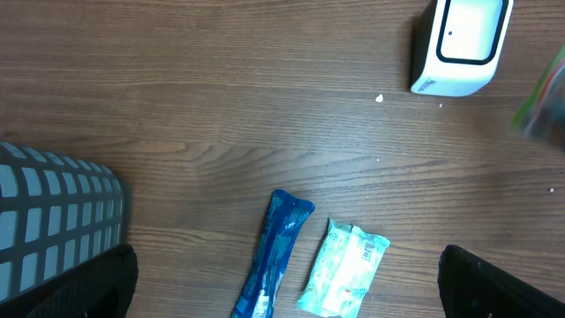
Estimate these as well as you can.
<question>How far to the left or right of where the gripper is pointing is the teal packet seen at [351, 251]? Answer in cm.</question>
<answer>Approximately 9 centimeters to the right.</answer>
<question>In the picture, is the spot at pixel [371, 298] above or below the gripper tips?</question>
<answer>In the picture, the spot at pixel [371, 298] is below the gripper tips.</answer>
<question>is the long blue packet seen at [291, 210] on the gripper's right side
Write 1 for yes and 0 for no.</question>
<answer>1</answer>
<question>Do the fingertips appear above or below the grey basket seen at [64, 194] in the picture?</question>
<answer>The fingertips appear below the grey basket seen at [64, 194] in the picture.</answer>
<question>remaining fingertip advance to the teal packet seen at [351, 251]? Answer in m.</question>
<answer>0.21 meters ahead.</answer>
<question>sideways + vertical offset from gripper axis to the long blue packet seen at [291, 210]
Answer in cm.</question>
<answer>Shift 1 centimeter to the right and 15 centimeters down.</answer>
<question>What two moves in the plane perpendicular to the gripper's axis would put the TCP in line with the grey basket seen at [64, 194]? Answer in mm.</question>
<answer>The sideways and vertical offset from the gripper's axis to the grey basket seen at [64, 194] is 196 millimeters to the left and 67 millimeters down.</answer>
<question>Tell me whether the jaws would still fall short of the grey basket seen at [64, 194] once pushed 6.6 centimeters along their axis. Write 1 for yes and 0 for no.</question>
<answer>1</answer>
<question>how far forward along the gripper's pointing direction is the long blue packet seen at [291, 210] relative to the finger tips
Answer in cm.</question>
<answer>The long blue packet seen at [291, 210]: 24 centimeters.</answer>
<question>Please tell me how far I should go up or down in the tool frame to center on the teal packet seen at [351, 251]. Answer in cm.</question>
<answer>In gripper coordinates, the vertical correction needed to align with the teal packet seen at [351, 251] is 20 centimeters down.</answer>
